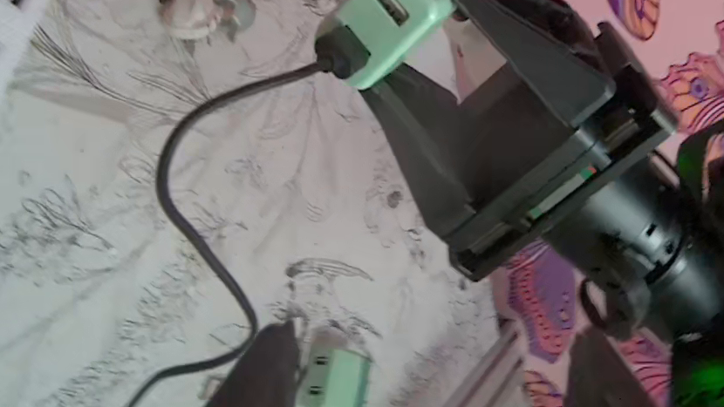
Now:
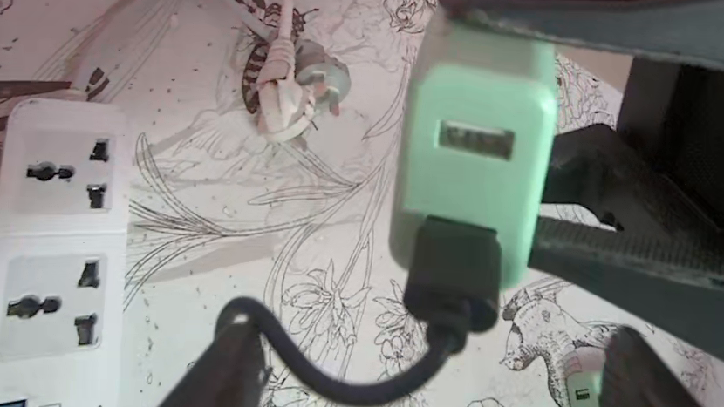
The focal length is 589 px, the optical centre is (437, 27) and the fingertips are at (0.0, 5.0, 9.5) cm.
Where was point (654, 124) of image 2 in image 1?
[479, 109]
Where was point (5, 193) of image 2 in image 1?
out of view
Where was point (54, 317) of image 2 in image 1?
out of view
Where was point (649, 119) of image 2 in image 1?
[478, 105]
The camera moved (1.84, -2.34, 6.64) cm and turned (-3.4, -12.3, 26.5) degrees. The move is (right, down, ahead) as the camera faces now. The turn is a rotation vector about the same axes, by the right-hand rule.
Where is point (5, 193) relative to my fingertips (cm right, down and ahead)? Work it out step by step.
In image 1: out of view, so can't triangulate
Estimated depth ≈ 23.4 cm
Right of the camera ≈ -17.1 cm
Down from the camera ≈ 6.2 cm
From the fingertips = (right, down, depth) − fingertips = (-17.1, 6.2, 23.4) − (0.0, 5.0, 9.5) = (-17.1, 1.2, 13.9) cm
Would closing now pinch that exact spot? no
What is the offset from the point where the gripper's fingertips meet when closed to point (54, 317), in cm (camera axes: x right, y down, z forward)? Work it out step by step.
In image 1: out of view, so can't triangulate
Estimated depth ≈ 22.5 cm
Right of the camera ≈ -14.6 cm
Down from the camera ≈ 10.4 cm
From the fingertips = (right, down, depth) − fingertips = (-14.6, 10.4, 22.5) − (0.0, 5.0, 9.5) = (-14.6, 5.4, 13.0) cm
Would closing now pinch that exact spot? no
